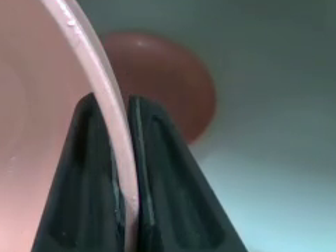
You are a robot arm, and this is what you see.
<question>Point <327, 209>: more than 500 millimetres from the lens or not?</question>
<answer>no</answer>
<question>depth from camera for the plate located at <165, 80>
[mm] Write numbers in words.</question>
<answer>four hundred fifty-six millimetres</answer>
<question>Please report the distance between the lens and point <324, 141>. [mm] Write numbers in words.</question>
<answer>four hundred fifteen millimetres</answer>
